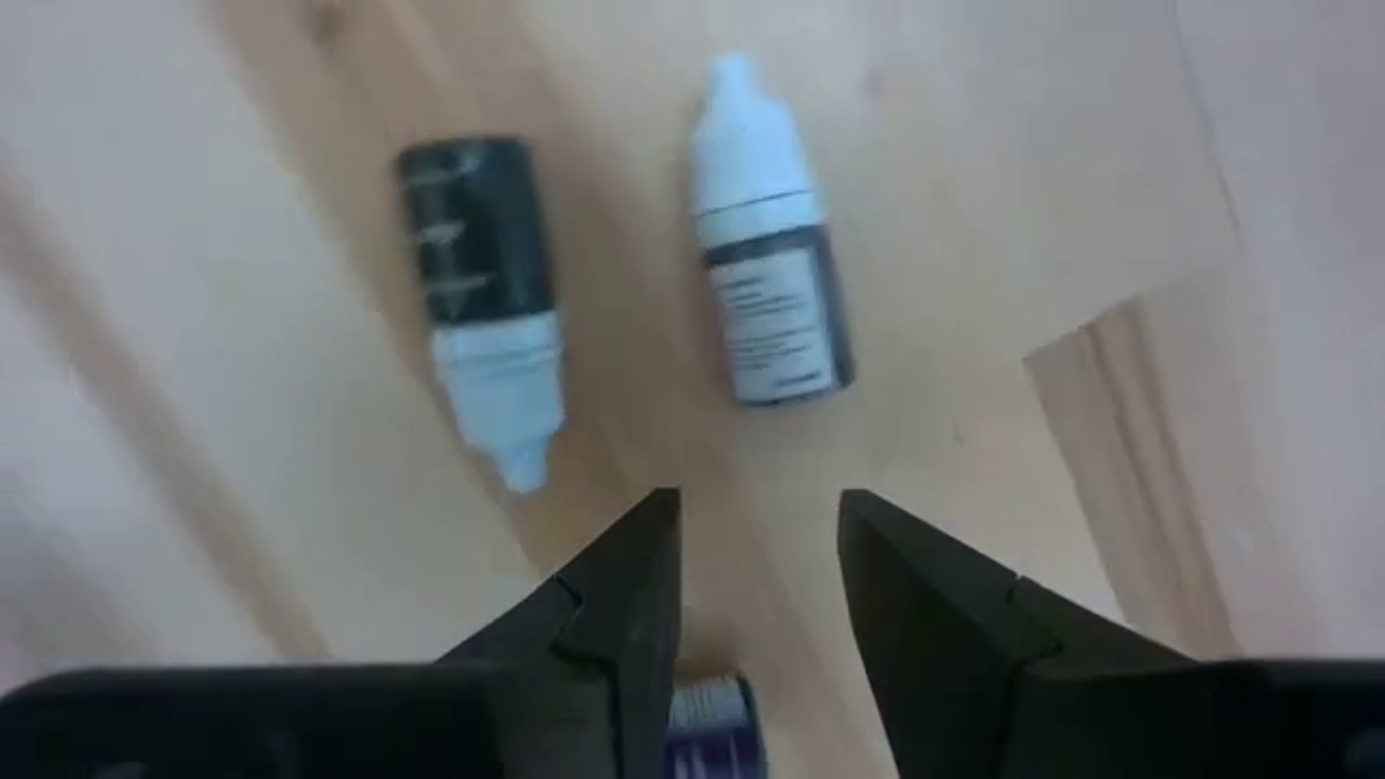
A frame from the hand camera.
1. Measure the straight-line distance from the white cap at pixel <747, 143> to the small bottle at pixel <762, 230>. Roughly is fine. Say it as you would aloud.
twelve millimetres
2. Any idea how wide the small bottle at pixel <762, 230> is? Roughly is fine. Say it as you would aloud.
seventeen millimetres
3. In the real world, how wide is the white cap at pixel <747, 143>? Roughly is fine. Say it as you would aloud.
fourteen millimetres
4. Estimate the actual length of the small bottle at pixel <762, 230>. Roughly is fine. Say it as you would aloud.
forty-eight millimetres
